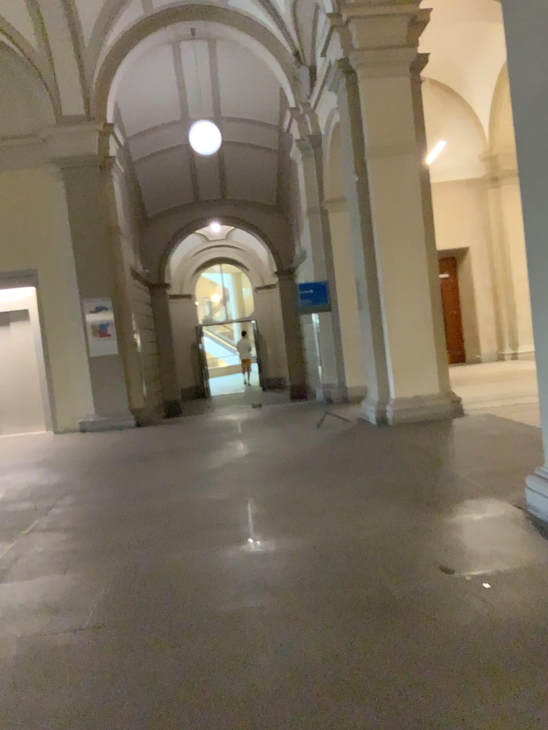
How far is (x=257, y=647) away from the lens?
2354 mm

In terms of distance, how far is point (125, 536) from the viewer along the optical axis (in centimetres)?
392

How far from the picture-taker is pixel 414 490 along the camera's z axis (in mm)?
4223

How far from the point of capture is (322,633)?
7.90 feet

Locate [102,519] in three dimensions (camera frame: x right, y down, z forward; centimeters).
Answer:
(-122, 111, 434)

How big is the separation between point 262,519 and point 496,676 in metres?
2.13

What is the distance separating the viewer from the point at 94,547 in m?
3.77

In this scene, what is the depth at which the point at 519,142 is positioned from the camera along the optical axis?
10.8 feet

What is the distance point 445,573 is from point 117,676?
4.92ft

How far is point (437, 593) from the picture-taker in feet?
8.68

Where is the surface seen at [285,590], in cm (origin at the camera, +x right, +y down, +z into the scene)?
(5, 106, 285)

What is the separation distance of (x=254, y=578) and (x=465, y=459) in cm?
246

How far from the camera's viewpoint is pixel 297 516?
3.97 meters

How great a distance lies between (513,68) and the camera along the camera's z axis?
3.25 m

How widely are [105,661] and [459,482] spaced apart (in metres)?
2.73

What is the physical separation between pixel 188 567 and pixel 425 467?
2242mm

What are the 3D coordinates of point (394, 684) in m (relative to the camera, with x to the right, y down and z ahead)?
(0.39, 1.06, 2.02)
